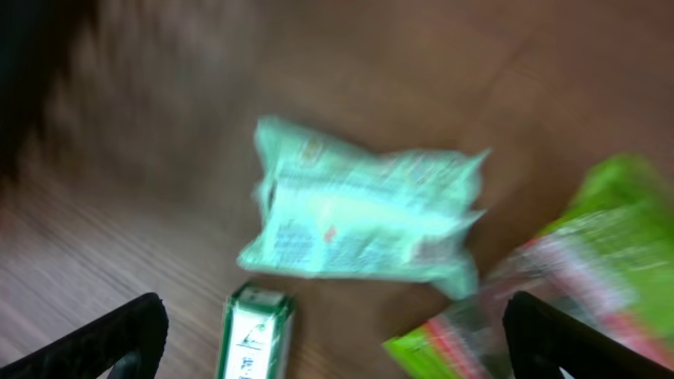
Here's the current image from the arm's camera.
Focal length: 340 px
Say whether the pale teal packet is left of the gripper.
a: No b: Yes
a
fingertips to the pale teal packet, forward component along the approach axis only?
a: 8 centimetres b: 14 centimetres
a
